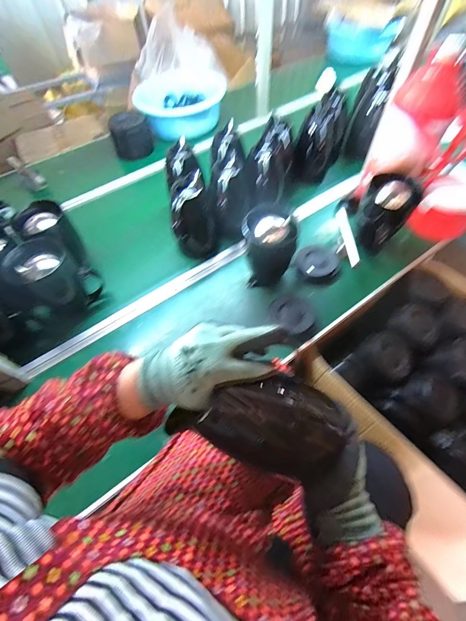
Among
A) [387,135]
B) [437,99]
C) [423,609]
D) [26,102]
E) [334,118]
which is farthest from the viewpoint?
[26,102]

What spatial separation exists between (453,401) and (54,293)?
999 millimetres

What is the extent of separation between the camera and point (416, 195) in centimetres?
68.7

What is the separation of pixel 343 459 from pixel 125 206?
85.5 cm

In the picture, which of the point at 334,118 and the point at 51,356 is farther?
the point at 334,118

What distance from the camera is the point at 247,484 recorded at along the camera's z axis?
463 millimetres

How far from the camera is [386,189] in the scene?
72.7cm

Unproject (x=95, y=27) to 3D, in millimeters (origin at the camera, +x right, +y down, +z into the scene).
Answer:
(-964, -1991, 1986)

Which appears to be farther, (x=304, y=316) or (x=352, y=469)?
(x=304, y=316)

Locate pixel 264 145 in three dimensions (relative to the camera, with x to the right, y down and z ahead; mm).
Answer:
(91, -484, 826)

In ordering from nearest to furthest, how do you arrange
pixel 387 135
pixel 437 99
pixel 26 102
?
pixel 437 99 → pixel 387 135 → pixel 26 102

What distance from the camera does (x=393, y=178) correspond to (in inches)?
28.08

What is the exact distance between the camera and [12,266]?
0.648m

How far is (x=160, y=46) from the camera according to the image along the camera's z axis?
1637 millimetres

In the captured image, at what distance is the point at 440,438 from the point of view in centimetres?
64.9

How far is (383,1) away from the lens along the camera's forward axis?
5.842 feet

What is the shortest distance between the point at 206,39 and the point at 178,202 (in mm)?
1664

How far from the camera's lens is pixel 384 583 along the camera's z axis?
0.925 ft

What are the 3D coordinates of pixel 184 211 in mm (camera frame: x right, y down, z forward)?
(-134, -274, 782)

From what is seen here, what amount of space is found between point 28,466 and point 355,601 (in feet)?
1.182

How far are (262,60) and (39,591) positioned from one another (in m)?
1.496

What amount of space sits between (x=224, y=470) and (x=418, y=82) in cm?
94.5

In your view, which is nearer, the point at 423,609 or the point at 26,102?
the point at 423,609
